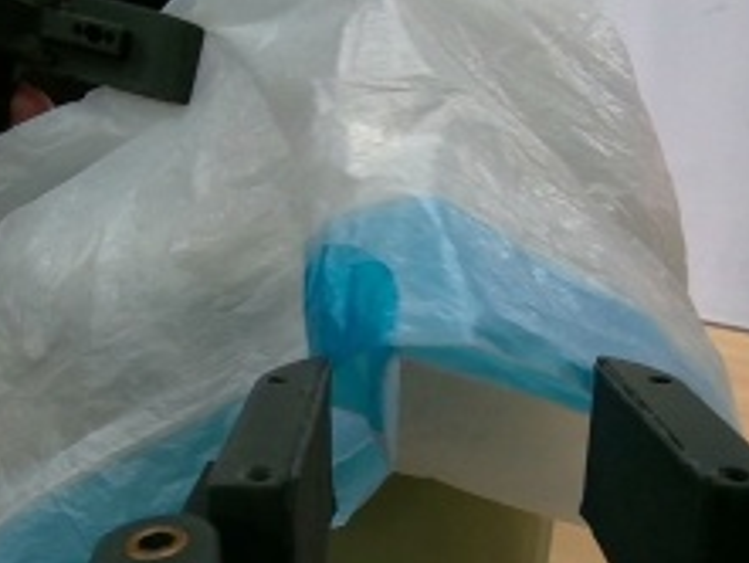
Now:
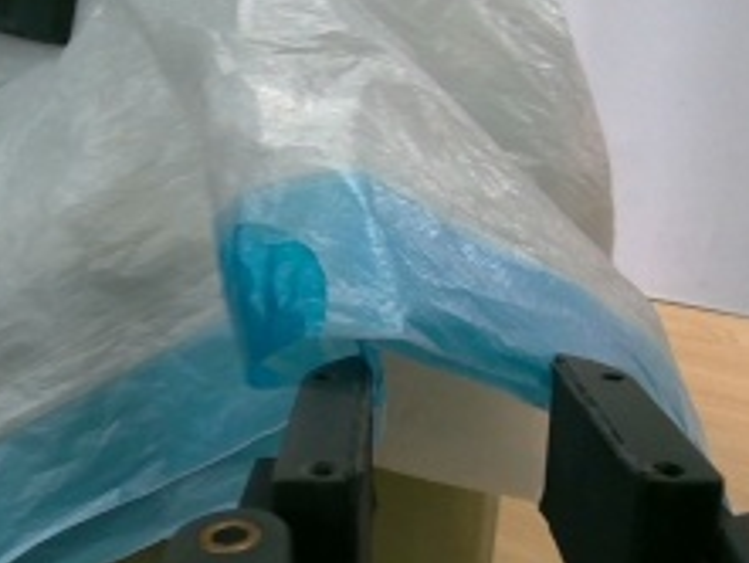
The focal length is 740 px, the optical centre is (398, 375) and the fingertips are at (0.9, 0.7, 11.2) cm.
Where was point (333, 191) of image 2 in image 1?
[412, 215]
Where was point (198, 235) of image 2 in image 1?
[296, 269]
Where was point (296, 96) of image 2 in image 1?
[384, 132]
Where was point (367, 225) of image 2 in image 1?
[441, 245]
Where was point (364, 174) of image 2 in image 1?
[440, 199]
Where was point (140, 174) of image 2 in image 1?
[247, 215]
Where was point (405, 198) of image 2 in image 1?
[479, 222]
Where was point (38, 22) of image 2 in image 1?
[165, 84]
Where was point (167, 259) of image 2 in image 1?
[277, 295]
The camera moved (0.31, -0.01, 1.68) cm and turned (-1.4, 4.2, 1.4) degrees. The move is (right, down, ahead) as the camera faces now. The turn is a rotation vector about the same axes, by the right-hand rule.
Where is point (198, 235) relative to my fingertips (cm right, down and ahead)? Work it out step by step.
In image 1: (296, 269)
Lens distortion: small
Corrected for the turn = (296, 269) rotated by (1.4, -4.2, -1.4) degrees = (237, 252)
Shift in x = 237 - 198 = 39 px
Pixels from centre = 237 - 398 = -161 px
Depth = (focal length * move right - pixels from centre * move ahead) / shift = (740 * 0.31 - (-161) * 1.68) / 39 = (229.4 - (-270.48)) / 39 = 499.88 / 39 = 12.8 cm
Right of the camera = (x - centre x) * depth / focal length = (198 - 398) * 12.8 / 740 = -3.5 cm
Down from the camera = (y - centre y) * depth / focal length = (235 - 375) * 12.8 / 740 = -2.4 cm
Offset = (right, down, depth) - fingertips = (-3.5, -2.4, 12.8) - (0.9, 0.7, 11.2) = (-4.4, -3.1, 1.6) cm
Would the fingertips close on that exact spot? no
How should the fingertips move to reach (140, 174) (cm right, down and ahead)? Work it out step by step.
In image 1: (247, 215)
Lens distortion: small
Corrected for the turn = (247, 215) rotated by (1.4, -4.2, -1.4) degrees = (184, 197)
Shift in x = 184 - 140 = 44 px
Pixels from centre = 184 - 398 = -214 px
Depth = (focal length * move right - pixels from centre * move ahead) / shift = (740 * 0.31 - (-214) * 1.68) / 44 = (229.4 - (-359.52)) / 44 = 588.92 / 44 = 13.4 cm
Right of the camera = (x - centre x) * depth / focal length = (140 - 398) * 13.4 / 740 = -4.7 cm
Down from the camera = (y - centre y) * depth / focal length = (174 - 375) * 13.4 / 740 = -3.6 cm
Offset = (right, down, depth) - fingertips = (-4.7, -3.6, 13.4) - (0.9, 0.7, 11.2) = (-5.6, -4.3, 2.2) cm
Would the fingertips close on that exact spot? no
